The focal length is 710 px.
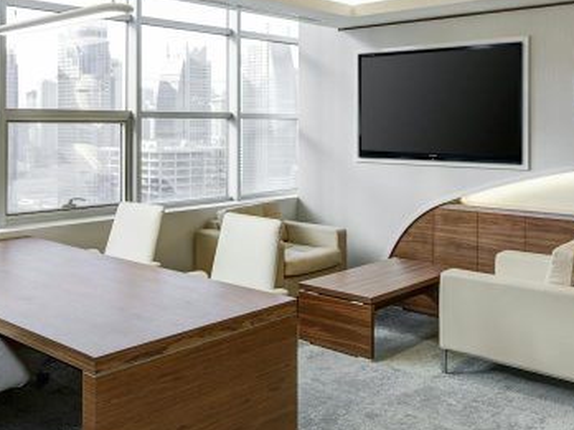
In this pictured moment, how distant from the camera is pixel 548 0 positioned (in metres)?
4.95

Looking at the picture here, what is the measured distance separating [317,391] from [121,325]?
1697mm

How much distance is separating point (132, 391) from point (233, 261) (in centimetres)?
164

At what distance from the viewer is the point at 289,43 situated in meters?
7.03

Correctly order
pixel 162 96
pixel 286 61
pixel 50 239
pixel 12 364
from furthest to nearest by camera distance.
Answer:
pixel 286 61
pixel 162 96
pixel 50 239
pixel 12 364

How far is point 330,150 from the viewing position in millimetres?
6651

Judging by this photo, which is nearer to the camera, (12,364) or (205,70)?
(12,364)

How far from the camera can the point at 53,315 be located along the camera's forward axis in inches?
109

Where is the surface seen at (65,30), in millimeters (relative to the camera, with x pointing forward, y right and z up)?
(5149, -1647, 1373)

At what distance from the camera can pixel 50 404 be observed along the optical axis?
3796 mm

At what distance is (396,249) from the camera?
6.20m

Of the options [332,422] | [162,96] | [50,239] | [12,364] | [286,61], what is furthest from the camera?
[286,61]

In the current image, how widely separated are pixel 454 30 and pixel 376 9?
65cm

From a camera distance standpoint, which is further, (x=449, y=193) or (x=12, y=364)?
(x=449, y=193)

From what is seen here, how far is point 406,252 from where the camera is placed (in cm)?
613

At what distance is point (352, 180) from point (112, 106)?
2259mm

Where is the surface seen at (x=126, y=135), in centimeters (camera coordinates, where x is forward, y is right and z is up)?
(566, -129, 64)

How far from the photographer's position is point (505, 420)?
3657mm

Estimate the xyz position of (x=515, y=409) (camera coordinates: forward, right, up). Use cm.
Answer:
(380, 119, -100)

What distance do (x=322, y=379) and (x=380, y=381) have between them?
332mm

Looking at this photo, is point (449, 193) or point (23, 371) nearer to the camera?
point (23, 371)

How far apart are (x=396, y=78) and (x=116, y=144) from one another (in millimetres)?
2425

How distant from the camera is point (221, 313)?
2.80m
